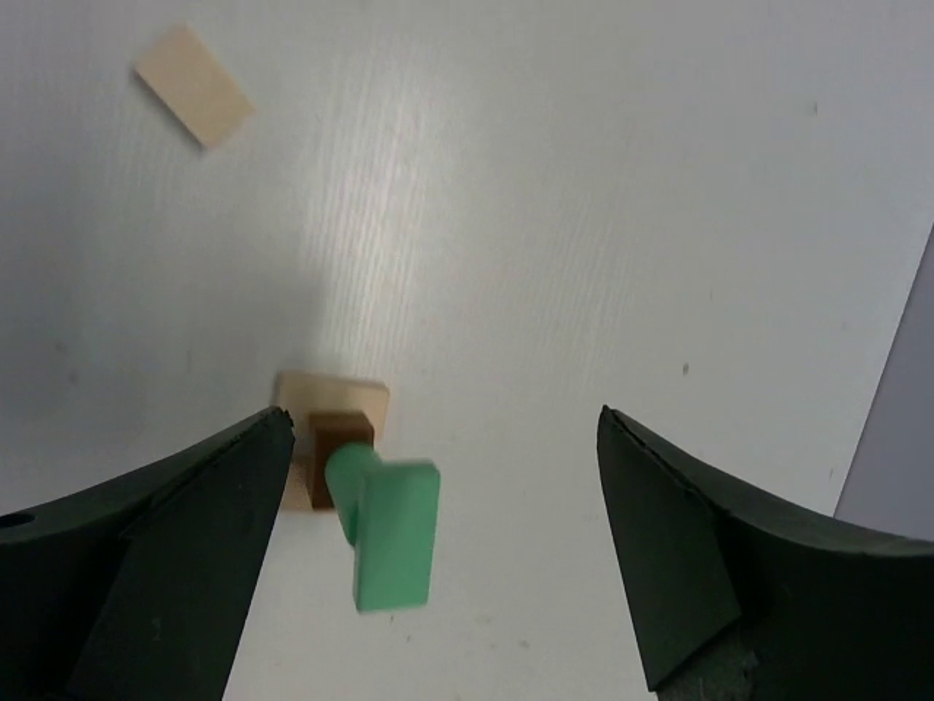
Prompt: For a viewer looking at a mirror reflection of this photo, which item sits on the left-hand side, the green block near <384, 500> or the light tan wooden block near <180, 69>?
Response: the green block

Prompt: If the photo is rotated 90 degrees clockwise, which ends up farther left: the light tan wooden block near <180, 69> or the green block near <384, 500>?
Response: the green block

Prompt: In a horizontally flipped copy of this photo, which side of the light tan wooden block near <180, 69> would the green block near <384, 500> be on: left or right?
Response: left

